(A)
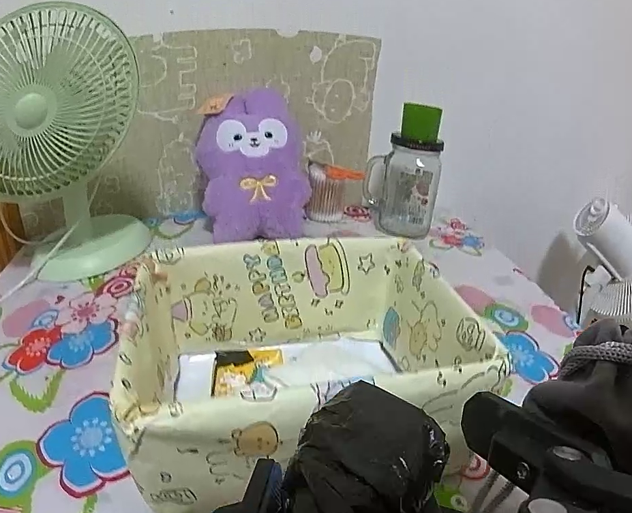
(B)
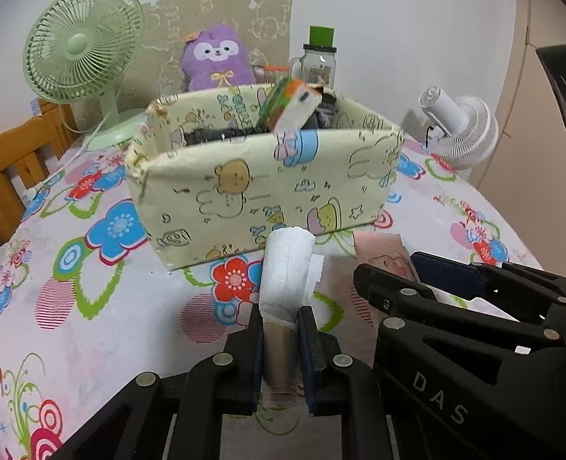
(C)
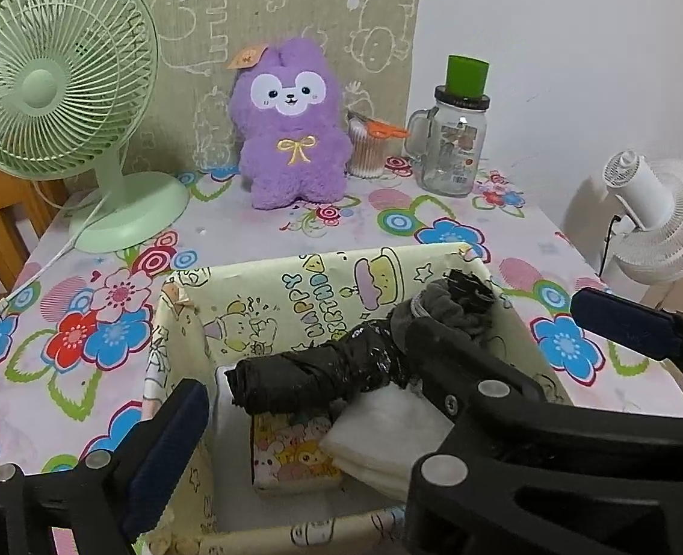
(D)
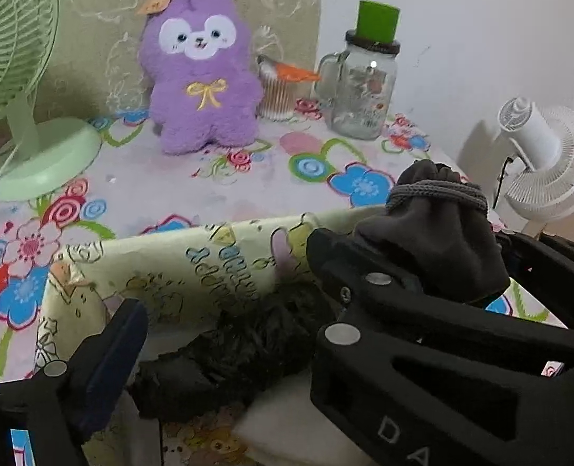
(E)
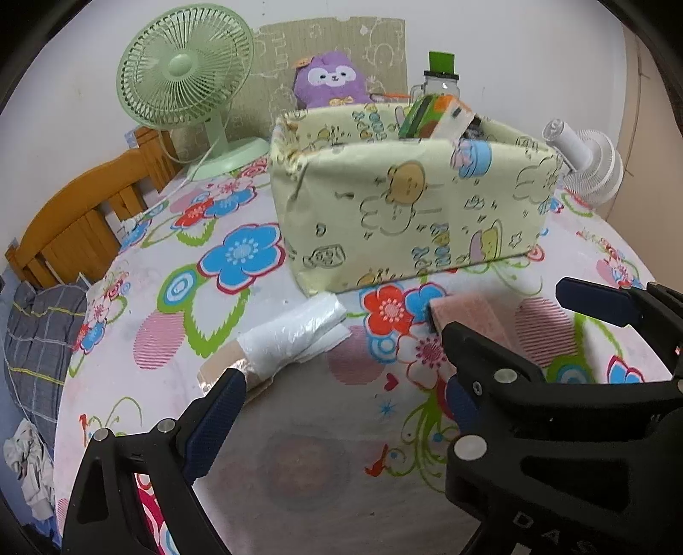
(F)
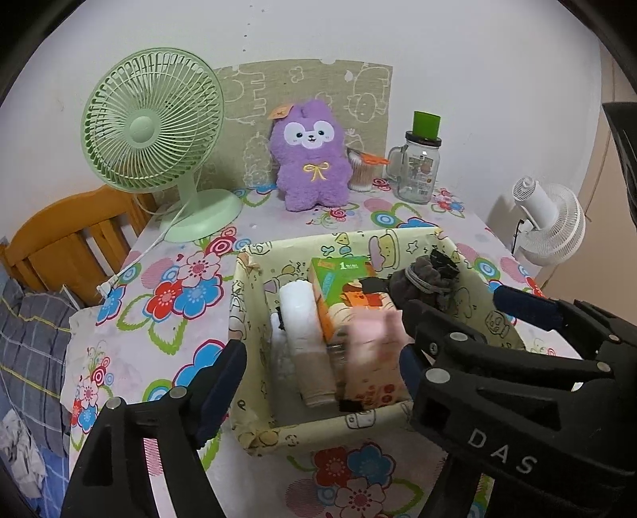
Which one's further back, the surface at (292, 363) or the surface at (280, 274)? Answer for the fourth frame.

The surface at (280, 274).

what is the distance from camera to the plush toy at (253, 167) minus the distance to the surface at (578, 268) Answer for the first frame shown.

Approx. -35.4 cm.

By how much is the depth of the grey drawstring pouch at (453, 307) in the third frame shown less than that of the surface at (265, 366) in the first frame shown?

7.6 cm.

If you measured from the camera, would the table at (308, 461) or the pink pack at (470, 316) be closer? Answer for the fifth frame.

The table.

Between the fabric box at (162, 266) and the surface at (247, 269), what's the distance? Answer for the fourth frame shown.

Approx. 4.8 cm.

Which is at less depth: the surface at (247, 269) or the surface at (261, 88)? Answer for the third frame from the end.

The surface at (247, 269).

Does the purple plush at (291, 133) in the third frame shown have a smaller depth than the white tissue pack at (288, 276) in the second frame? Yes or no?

No.

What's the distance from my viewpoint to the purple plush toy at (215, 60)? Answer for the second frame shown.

Approx. 39.6 cm.

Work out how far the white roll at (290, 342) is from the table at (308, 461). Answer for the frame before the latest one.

Approx. 6.5 cm.

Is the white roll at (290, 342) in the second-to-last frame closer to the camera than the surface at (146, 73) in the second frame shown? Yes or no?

Yes.

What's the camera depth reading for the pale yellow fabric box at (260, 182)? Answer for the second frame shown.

Approx. 14.7 cm.

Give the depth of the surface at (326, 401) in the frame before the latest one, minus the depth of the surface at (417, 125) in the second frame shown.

-66.2 cm.

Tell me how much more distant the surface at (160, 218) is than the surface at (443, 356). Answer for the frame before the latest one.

Approx. 16.4 cm.

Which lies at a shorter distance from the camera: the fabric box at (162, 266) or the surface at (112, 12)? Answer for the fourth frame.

The fabric box at (162, 266).

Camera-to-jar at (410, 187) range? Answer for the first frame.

Approx. 55.1 cm.

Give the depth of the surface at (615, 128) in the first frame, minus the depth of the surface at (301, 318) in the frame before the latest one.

57.1 cm.

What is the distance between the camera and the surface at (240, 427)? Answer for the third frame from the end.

Approx. 13.9 cm.

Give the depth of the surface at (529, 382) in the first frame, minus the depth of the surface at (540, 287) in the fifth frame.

15.2 cm.

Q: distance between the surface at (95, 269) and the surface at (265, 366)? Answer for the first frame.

Approx. 30.1 cm.

